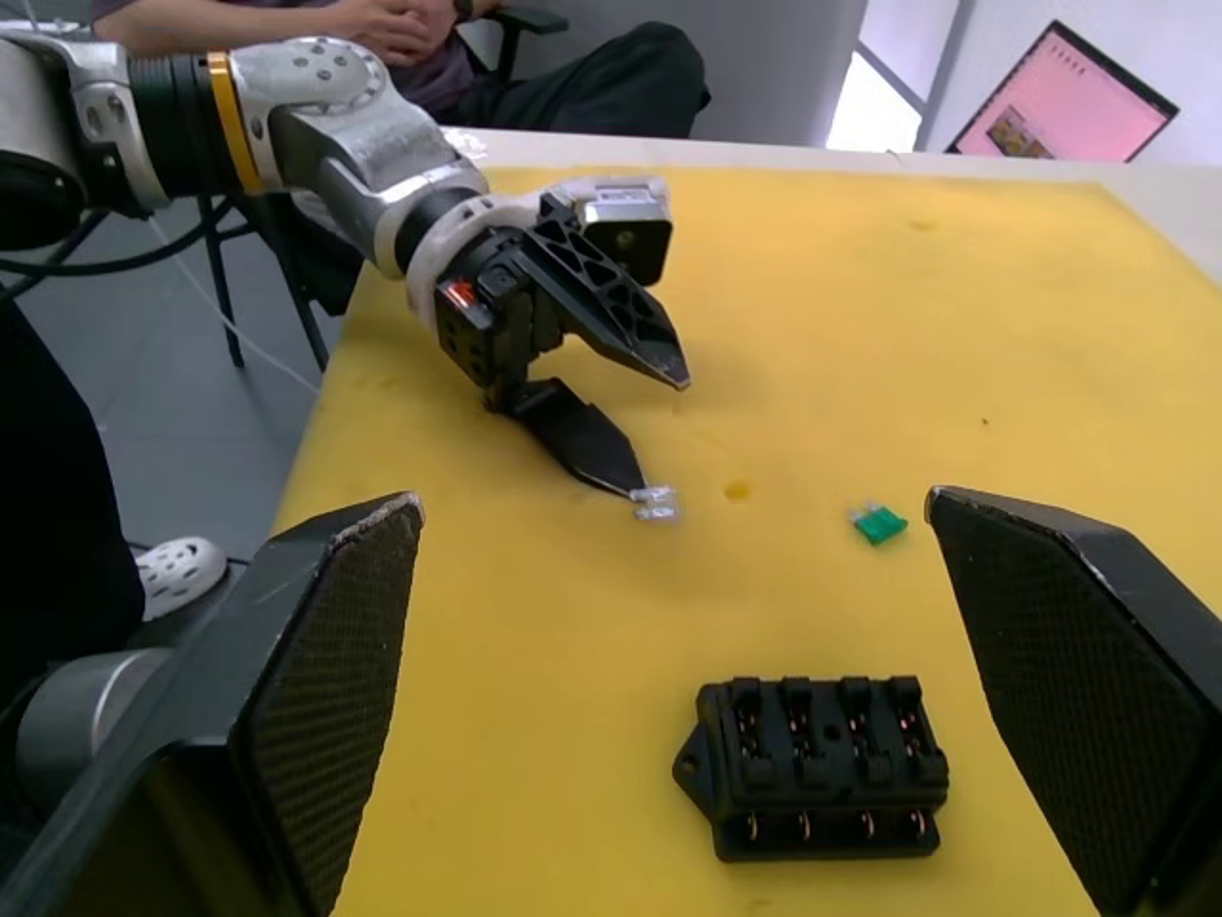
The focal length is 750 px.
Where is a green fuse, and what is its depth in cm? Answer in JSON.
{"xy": [875, 520], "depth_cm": 29.7}
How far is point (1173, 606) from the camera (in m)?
0.07
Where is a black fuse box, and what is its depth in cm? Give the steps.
Pixel: (804, 768)
Endpoints: (673, 770), (947, 767)
Apparent size = √((947 - 673)² + (770 - 767)²) = 274 px
Actual size ≈ 7.6 cm
Depth = focal length × actual size / apparent size = 750 × 7.6 / 274 = 20.8 cm
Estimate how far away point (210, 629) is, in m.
0.06
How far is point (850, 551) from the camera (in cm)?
28.7
